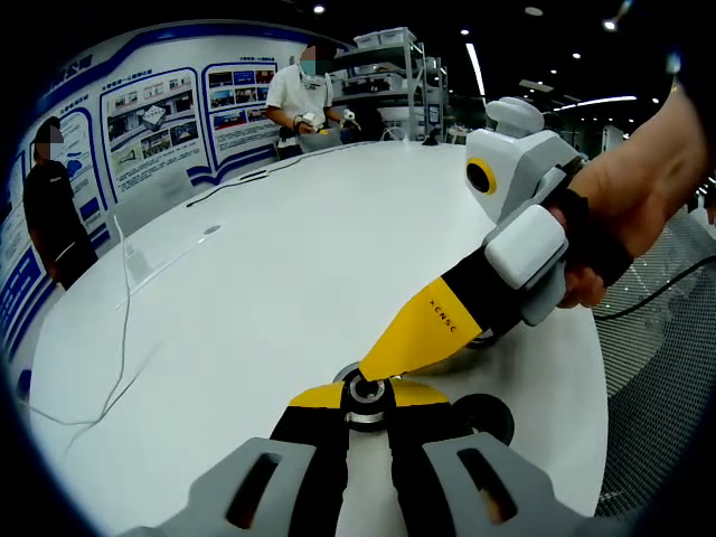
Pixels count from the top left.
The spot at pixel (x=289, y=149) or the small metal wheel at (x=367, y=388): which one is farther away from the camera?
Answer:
the spot at pixel (x=289, y=149)
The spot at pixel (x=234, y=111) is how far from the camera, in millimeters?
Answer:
1664 millimeters
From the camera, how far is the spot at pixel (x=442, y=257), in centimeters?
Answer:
25.2 centimeters
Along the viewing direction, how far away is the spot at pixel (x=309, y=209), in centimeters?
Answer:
40.9 centimeters
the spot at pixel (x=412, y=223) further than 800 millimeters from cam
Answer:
no
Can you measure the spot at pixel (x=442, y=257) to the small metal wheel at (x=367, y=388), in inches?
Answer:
6.9 inches
